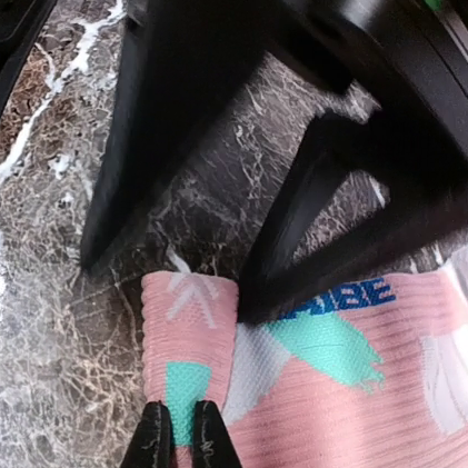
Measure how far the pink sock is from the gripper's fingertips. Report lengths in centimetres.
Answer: 7.9cm
